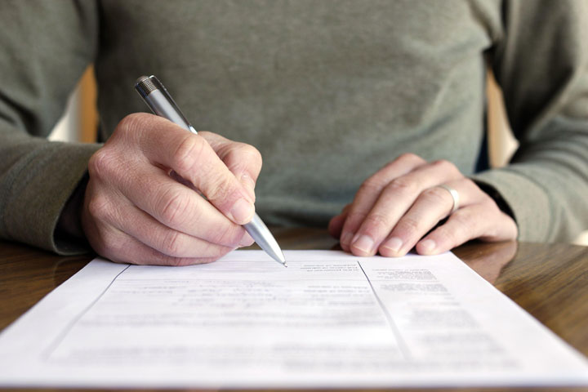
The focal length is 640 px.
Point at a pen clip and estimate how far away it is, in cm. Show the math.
Location: (159, 86)
Edge pixels: (140, 78), (197, 132)
Size in pixels = √((197 − 140)² + (132 − 78)²) = 79 px
Real size ≈ 4.5 cm
Depth = focal length × real size ÷ size in pixels = 640 × 4.5 ÷ 79 = 36.5 cm
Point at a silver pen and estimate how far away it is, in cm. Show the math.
Location: (175, 116)
Edge pixels: (141, 77), (285, 266)
Size in pixels = √((285 − 141)² + (266 − 77)²) = 238 px
Real size ≈ 13.5 cm
Depth = focal length × real size ÷ size in pixels = 640 × 13.5 ÷ 238 = 36.3 cm
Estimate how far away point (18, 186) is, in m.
0.41
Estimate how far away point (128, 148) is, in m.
0.35
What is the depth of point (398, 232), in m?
0.40
